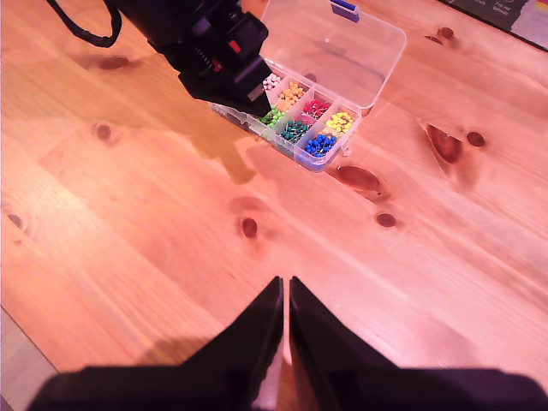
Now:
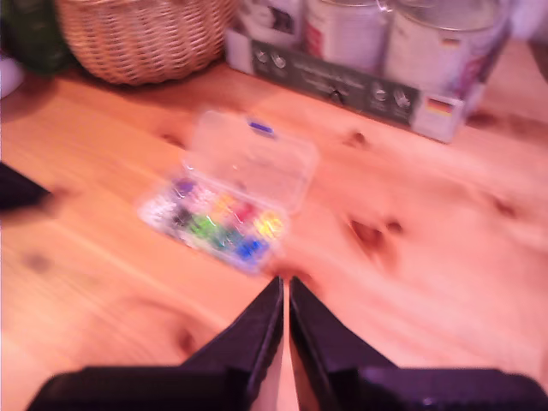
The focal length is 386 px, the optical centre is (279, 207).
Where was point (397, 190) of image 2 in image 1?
[484, 98]
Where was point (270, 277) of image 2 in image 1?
[333, 174]
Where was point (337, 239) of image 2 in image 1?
[410, 143]
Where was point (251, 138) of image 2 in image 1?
[326, 17]
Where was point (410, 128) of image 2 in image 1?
[508, 28]
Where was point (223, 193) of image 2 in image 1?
[288, 79]
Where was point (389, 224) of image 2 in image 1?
[469, 134]
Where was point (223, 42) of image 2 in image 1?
out of view
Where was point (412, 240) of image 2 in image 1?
[493, 155]
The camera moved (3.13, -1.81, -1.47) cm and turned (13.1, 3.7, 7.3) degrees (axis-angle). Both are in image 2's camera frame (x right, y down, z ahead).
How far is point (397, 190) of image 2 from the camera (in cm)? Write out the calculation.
Match in image 1: (484, 98)
Lens distortion: small
Corrected for the turn = (484, 98) rotated by (-13.1, -3.7, -7.3) degrees = (436, 169)
Parallax in x = 436 - 397 = 39 px
Pixels from centre = 436 - 279 = 157 px
Depth = (focal length * move right - pixels from centre * move ahead) / parallax = (386 * 3.13 - 157 * (-1.47)) / 39 = (1208.18 - (-230.79)) / 39 = 1438.97 / 39 = 36.9 cm
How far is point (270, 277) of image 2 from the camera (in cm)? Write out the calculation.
Match in image 1: (333, 174)
Lens distortion: small
Corrected for the turn = (333, 174) rotated by (-13.1, -3.7, -7.3) degrees = (309, 257)
Parallax in x = 309 - 270 = 39 px
Pixels from centre = 309 - 279 = 30 px
Depth = (focal length * move right - pixels from centre * move ahead) / parallax = (386 * 3.13 - 30 * (-1.47)) / 39 = (1208.18 - (-44.1)) / 39 = 1252.28 / 39 = 32.1 cm
